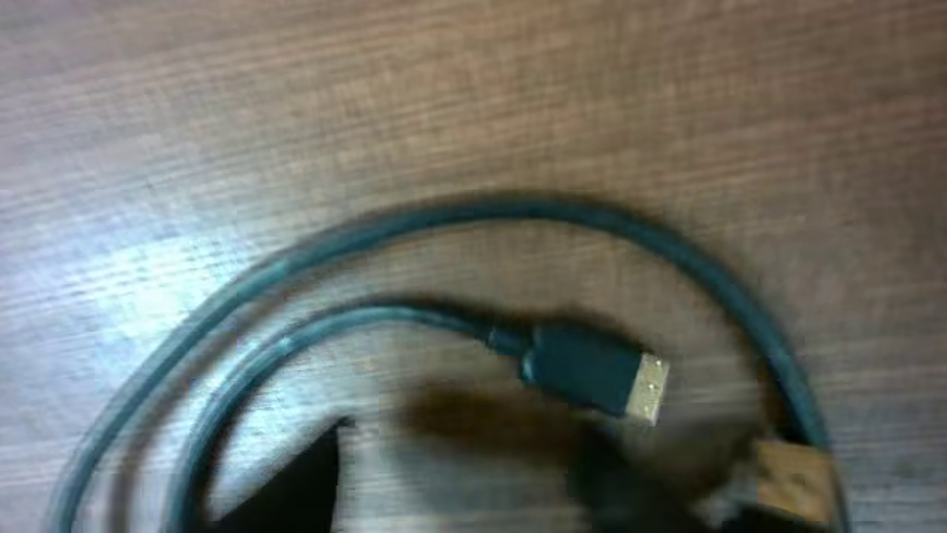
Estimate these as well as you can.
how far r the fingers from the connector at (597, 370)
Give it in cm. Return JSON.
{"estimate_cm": 3}
